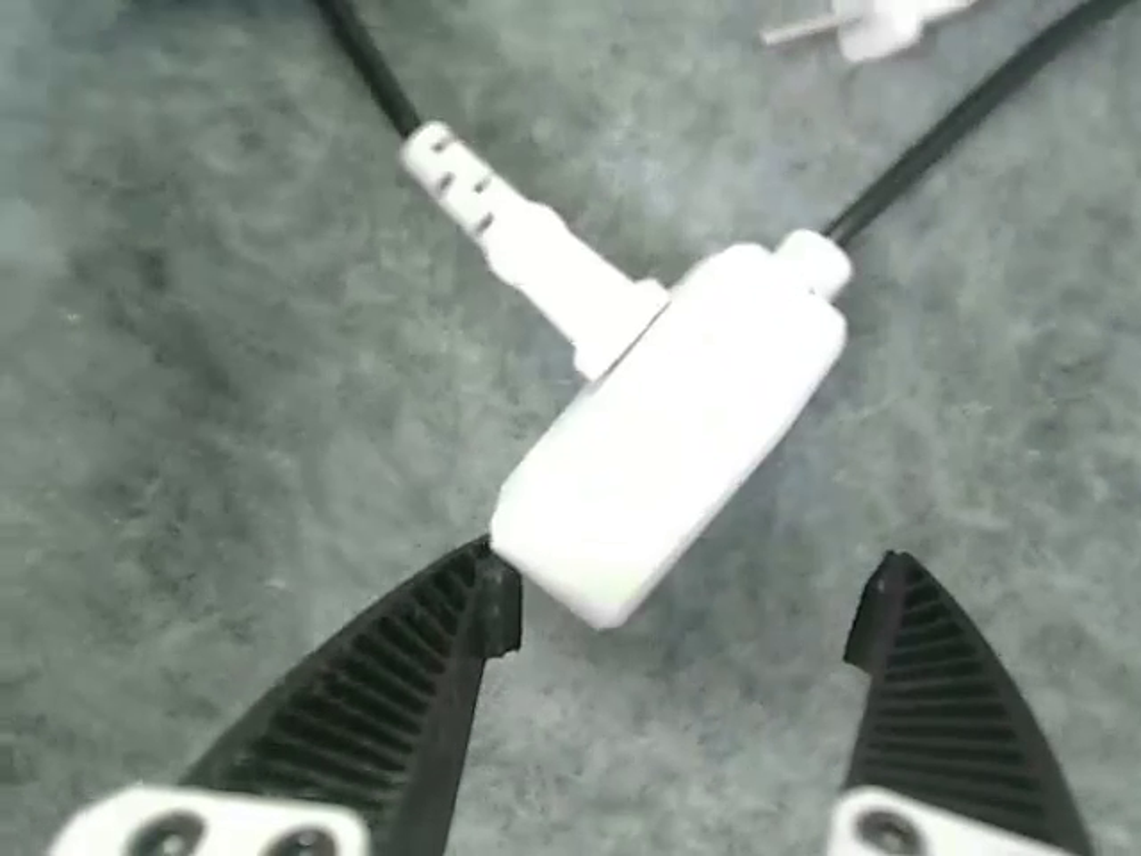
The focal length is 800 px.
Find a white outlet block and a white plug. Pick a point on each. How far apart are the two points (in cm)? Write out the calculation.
White outlet block: pixel (669, 437), depth ≈ 10.4 cm
White plug: pixel (537, 250), depth ≈ 10.3 cm
Offset in the image plane ≈ 2.9 cm
Depth offset = 10.4 - 10.3 = 0.1 cm
Straight-line distance = sqrt(offset in the image plane^2 + depth offset^2) = sqrt(2.9^2 + 0.1^2) = 2.9 cm
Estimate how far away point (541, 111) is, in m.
0.12
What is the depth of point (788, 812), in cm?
13.7
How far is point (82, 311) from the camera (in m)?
0.12
